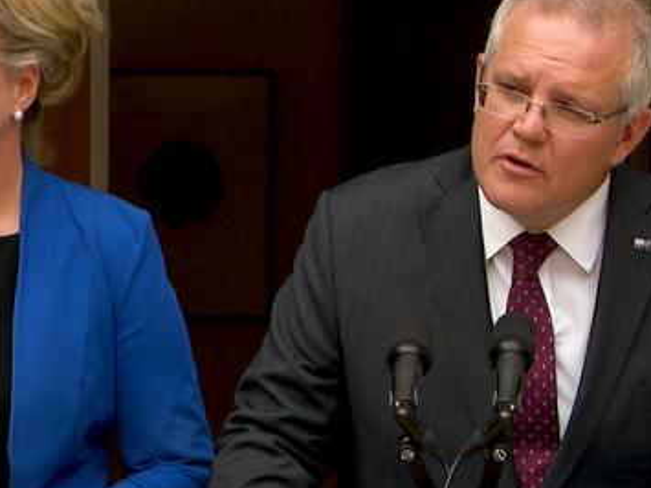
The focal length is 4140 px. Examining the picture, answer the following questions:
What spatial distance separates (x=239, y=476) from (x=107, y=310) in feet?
1.69

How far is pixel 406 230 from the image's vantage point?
641 centimetres

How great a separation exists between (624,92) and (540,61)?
20cm

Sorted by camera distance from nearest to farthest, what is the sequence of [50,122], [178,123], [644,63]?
[644,63]
[50,122]
[178,123]

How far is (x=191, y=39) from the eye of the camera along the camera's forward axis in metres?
15.5

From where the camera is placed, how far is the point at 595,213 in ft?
20.9

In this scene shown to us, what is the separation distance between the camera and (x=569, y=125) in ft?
19.8

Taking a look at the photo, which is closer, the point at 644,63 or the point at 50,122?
the point at 644,63

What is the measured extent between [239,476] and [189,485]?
451 mm

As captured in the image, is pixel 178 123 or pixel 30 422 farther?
pixel 178 123

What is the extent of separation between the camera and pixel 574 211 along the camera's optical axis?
249 inches

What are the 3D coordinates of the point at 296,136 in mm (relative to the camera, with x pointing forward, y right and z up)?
(15591, -111, 404)

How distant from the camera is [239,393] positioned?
6.37 m

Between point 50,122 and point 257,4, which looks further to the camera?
point 257,4

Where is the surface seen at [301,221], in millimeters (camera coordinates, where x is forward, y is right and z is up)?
(15704, -91, 87)

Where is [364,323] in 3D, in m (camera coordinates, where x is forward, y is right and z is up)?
(6.23, 0.06, -0.12)

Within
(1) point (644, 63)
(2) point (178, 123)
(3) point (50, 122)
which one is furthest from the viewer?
(2) point (178, 123)

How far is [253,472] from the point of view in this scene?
6.04 m

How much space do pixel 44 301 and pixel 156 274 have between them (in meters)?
0.24

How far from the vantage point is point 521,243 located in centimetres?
633

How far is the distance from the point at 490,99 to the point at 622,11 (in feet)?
0.91

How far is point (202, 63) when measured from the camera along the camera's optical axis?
15506mm

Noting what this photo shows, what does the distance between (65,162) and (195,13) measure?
18.2ft
